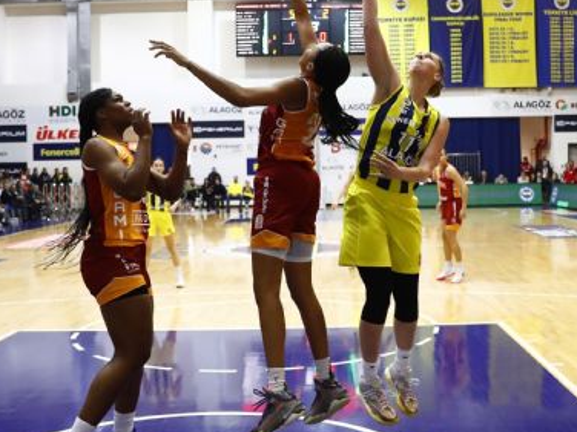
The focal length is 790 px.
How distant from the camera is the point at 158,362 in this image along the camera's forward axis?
20.9ft

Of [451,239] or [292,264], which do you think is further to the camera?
[451,239]

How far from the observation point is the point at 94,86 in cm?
2732

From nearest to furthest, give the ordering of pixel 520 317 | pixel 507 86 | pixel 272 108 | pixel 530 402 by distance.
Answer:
pixel 272 108
pixel 530 402
pixel 520 317
pixel 507 86

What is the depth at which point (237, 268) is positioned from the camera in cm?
1234

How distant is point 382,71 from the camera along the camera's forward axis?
403 cm

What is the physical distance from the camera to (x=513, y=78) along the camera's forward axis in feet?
89.7

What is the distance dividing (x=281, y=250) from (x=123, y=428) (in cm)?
126

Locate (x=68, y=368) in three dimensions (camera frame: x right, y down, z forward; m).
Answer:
(-1.71, 1.18, 6.16)

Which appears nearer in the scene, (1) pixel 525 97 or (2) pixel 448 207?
(2) pixel 448 207

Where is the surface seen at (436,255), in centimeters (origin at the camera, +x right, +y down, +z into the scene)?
(254, 67, 1360)

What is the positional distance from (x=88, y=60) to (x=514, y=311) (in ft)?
72.1

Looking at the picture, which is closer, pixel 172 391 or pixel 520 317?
pixel 172 391

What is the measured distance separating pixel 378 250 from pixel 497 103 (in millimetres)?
24988

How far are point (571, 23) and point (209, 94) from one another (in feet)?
42.0

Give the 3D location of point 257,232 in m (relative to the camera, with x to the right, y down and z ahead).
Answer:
(-0.16, 0.08, 4.05)

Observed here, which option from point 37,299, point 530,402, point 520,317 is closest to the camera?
point 530,402

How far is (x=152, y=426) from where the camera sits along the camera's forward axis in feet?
15.6

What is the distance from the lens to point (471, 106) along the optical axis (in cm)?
2778

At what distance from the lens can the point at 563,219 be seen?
2085 centimetres

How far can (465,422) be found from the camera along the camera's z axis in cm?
471

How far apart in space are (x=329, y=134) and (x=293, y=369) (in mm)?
2340

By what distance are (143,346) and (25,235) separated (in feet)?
54.9
